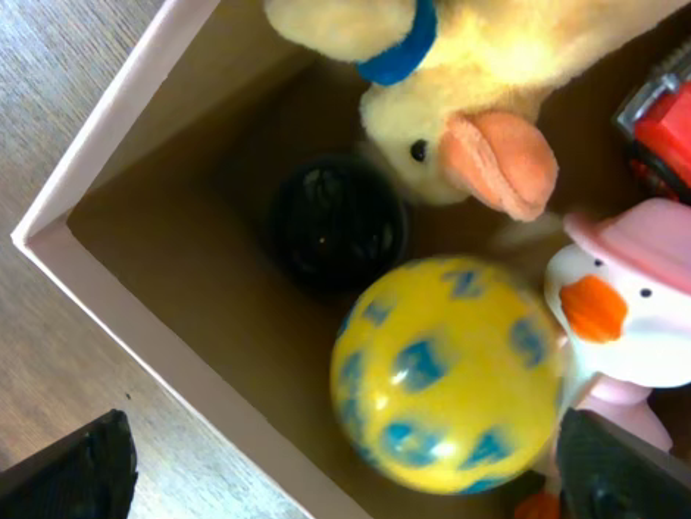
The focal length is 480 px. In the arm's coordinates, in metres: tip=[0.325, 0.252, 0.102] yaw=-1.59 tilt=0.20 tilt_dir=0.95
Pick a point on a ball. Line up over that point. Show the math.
Ball: at (446, 366)
Going straight down, the gripper lands at: (367, 356)
Offset right in the picture ≈ 0.021 m
Offset up in the picture ≈ 0.000 m
Picture right, in the arm's axes = (cos(yaw), sin(yaw)) = (cos(-1.59), sin(-1.59)) = (-0.019, -1.000)
Picture up, in the arm's axes = (-sin(yaw), cos(yaw)) = (1.000, -0.019)
Move = offset right · picture right + offset up · picture up = 0.021 · (-0.019, -1.000) + 0.000 · (1.000, -0.019) = (0.000, -0.021) m
New position = tip + move = (0.325, 0.252) + (0.000, -0.021) = (0.325, 0.231) m
Distance to move = √(0.000² + (-0.021)²) = 0.021 m
Lined up already (within 0.02 m)? 0.021 ≥ 0.02, so no
